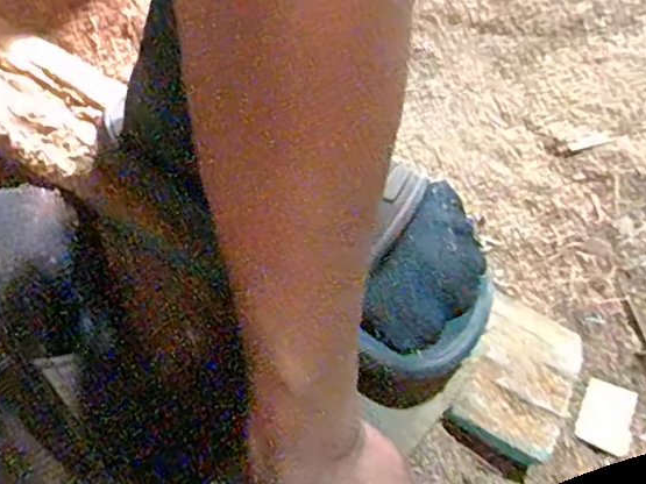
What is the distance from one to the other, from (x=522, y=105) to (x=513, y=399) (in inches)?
9.52

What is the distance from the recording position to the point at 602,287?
0.446 meters

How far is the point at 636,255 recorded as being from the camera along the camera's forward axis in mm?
452

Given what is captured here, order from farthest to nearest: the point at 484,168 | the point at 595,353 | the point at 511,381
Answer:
the point at 484,168 > the point at 595,353 > the point at 511,381

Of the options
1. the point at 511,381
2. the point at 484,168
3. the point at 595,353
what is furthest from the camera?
the point at 484,168

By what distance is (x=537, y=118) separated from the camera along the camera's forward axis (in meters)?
0.508

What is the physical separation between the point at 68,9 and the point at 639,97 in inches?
17.57

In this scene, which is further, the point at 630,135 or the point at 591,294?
the point at 630,135

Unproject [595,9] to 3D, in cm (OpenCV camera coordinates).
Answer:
(22.2, -19.0, 54.1)

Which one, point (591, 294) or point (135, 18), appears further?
point (135, 18)

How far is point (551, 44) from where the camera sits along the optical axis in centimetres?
53.7

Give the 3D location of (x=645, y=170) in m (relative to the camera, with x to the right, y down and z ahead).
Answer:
(0.227, -0.050, 0.468)

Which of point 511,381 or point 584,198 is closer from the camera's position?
point 511,381

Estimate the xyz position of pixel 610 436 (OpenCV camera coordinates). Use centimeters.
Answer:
(18.2, 12.3, 41.9)

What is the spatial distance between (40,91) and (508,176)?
339mm

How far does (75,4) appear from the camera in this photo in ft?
1.651

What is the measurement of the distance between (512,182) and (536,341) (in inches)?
5.16

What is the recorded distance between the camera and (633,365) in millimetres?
436

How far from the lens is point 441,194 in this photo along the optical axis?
34.6cm

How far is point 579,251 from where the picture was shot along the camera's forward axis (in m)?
0.454

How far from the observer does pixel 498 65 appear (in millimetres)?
533

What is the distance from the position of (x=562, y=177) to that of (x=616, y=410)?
0.542ft
